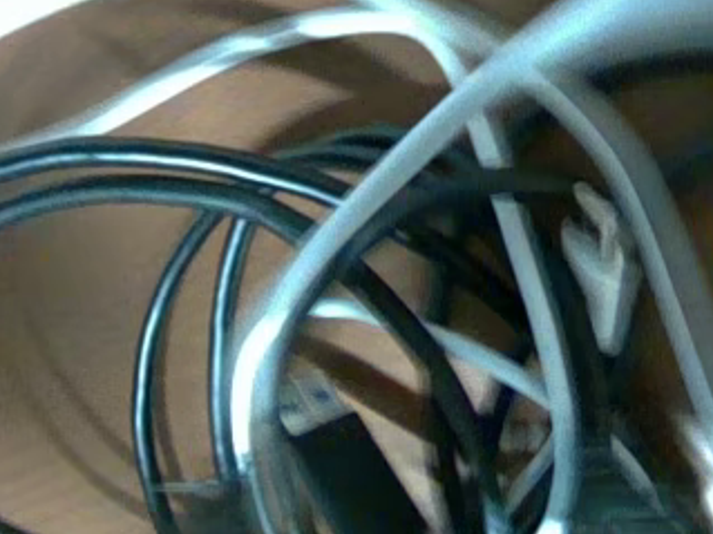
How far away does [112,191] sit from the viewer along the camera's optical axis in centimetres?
13.4

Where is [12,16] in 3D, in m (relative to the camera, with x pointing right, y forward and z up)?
(-0.078, 0.170, 0.057)

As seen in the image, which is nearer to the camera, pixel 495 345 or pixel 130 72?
pixel 495 345

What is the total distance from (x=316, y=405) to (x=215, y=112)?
0.203 ft

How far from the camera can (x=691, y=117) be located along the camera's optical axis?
0.10 metres

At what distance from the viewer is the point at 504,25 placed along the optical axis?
0.372 ft

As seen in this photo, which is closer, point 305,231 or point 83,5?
point 305,231

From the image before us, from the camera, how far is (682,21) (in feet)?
0.33

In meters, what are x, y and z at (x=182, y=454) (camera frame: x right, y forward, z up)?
(-0.039, 0.168, -0.043)

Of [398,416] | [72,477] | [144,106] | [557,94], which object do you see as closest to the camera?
[557,94]

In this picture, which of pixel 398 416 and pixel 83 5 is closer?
pixel 398 416

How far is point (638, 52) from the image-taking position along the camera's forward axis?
0.10 metres

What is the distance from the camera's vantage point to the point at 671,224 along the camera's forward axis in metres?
0.10

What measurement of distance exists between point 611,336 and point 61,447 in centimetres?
14.4

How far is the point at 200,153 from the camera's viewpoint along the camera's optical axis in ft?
0.41

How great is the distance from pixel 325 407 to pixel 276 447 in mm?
11

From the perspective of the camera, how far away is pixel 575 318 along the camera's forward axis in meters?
0.11

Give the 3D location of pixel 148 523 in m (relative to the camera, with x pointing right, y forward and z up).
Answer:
(-0.050, 0.177, -0.062)

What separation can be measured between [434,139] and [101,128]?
0.09 m

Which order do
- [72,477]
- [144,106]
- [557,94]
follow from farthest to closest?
[72,477]
[144,106]
[557,94]

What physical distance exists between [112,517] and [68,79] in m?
0.11

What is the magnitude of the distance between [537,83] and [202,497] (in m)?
0.12

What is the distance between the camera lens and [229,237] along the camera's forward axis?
14.6 cm
